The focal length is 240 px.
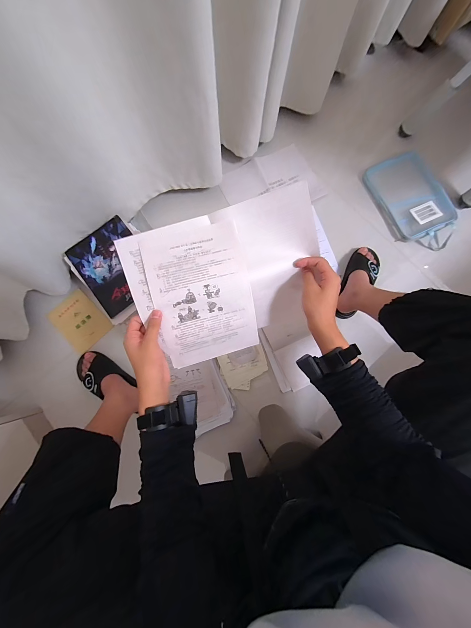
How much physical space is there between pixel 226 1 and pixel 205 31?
143 millimetres

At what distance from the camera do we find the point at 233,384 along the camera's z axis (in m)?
0.784

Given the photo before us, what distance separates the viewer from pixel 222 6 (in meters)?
0.522

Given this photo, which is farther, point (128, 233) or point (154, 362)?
point (128, 233)

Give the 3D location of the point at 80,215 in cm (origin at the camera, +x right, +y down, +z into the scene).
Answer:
(-45.6, -28.9, 70.8)

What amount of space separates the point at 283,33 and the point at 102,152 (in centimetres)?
53.0

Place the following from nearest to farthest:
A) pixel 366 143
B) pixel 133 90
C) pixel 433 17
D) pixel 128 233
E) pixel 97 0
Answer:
pixel 97 0
pixel 133 90
pixel 128 233
pixel 433 17
pixel 366 143

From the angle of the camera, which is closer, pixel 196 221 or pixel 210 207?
pixel 196 221

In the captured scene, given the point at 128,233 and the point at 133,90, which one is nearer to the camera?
the point at 133,90

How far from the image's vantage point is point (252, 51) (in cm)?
58.6

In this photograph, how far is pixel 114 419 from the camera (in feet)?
2.043

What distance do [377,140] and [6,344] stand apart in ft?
5.941

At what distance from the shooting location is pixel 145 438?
1.244 feet

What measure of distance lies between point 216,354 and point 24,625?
42.8cm

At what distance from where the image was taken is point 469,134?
3.402 feet

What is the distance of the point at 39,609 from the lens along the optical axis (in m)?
0.319

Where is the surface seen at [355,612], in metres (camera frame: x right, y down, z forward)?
(0.110, 0.274, 0.221)

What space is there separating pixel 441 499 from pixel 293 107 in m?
1.136

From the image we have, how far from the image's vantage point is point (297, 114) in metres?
0.917

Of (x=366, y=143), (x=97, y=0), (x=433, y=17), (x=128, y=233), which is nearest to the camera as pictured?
(x=97, y=0)

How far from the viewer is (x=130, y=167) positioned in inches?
27.61

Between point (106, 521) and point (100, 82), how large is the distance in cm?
84.5

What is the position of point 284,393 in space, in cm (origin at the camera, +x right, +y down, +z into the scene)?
(16.1, 26.2, 79.0)
